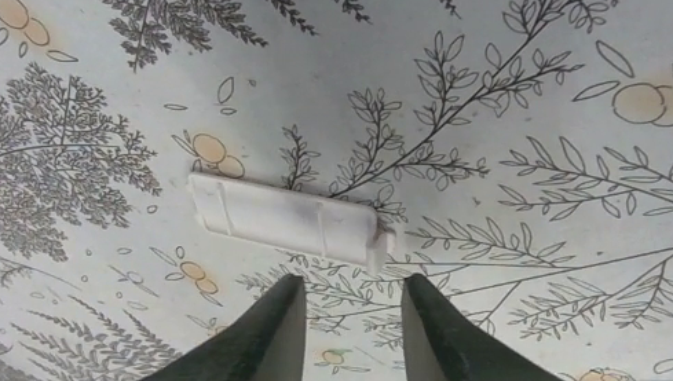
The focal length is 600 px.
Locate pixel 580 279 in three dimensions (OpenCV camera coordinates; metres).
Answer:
(0.061, 0.023, 0.147)

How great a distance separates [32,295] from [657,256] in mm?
252

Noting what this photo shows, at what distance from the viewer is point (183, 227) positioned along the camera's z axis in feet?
0.629

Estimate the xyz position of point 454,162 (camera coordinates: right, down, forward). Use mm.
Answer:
(27, -6, 137)

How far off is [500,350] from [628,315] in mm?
74

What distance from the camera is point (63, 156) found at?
0.619 ft

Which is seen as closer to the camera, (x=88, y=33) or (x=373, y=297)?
(x=88, y=33)

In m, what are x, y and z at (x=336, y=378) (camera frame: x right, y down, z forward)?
(0.000, 0.072, 0.223)

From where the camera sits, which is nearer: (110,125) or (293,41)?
(293,41)

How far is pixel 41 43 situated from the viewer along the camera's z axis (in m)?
0.159

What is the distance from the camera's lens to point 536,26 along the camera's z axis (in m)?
0.110

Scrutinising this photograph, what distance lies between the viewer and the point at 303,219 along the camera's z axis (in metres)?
0.167

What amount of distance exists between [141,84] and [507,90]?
0.092 metres

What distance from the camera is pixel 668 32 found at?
0.102 m

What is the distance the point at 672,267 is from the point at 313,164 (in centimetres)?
8.9

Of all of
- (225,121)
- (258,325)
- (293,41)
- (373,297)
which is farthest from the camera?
(373,297)

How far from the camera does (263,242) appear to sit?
181 millimetres

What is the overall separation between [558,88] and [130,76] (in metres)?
0.104

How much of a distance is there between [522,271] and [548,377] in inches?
2.88

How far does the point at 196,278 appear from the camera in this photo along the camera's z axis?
8.27 inches

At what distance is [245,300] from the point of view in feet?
0.684

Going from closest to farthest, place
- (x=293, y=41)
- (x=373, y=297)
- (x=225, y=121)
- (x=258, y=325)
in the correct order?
1. (x=258, y=325)
2. (x=293, y=41)
3. (x=225, y=121)
4. (x=373, y=297)

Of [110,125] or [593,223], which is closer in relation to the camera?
[593,223]
